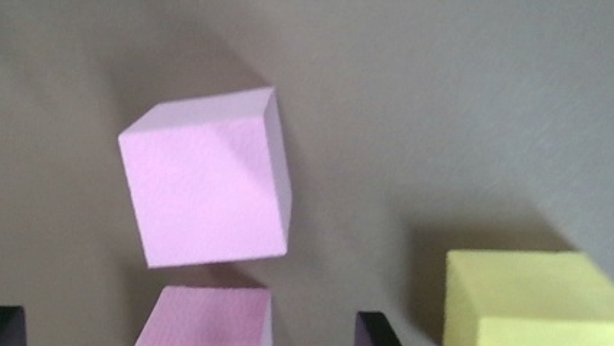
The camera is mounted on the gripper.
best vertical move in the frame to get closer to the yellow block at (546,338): down
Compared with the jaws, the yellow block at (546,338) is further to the right in the image.
